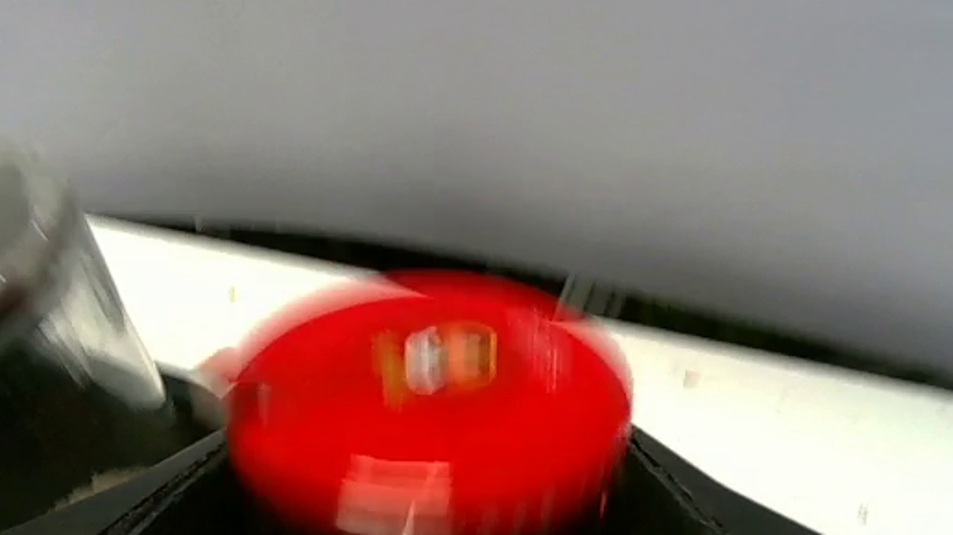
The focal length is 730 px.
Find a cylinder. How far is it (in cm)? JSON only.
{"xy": [429, 423], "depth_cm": 10.4}
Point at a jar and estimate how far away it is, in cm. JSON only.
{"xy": [17, 390], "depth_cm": 12.9}
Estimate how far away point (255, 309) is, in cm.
34.9
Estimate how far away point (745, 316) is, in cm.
34.4
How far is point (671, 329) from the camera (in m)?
0.346
